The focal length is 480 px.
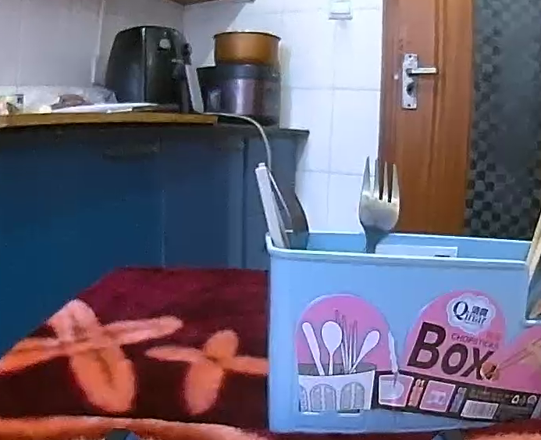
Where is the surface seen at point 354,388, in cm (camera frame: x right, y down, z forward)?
(4.6, 9.2, 25.0)

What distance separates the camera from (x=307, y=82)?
165.5 cm

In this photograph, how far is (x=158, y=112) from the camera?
98.3 centimetres

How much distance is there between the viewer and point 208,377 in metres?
0.313

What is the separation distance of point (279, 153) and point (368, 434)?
1357 millimetres

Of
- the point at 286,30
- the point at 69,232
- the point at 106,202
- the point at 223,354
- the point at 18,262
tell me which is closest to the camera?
the point at 223,354

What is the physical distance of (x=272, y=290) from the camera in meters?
0.251

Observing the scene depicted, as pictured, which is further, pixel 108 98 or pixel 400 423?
pixel 108 98

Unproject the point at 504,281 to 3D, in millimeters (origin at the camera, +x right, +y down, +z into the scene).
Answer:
(128, 30, 242)

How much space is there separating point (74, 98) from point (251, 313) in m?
0.873

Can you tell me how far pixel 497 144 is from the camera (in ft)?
4.513

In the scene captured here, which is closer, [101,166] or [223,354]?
[223,354]

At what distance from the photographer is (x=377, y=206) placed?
0.979 ft

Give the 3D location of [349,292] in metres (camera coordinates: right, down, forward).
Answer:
(0.040, 0.037, 0.242)

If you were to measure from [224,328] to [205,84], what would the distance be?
1.256m

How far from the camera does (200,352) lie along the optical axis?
1.153 feet

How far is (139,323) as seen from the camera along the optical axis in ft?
1.320

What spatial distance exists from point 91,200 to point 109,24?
2.941ft

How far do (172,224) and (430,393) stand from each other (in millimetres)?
878

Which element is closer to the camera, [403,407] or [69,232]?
[403,407]

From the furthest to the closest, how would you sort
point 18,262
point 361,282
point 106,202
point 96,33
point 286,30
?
point 286,30
point 96,33
point 106,202
point 18,262
point 361,282

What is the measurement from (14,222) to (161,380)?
50.4 cm

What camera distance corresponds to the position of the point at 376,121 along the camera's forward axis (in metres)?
1.574
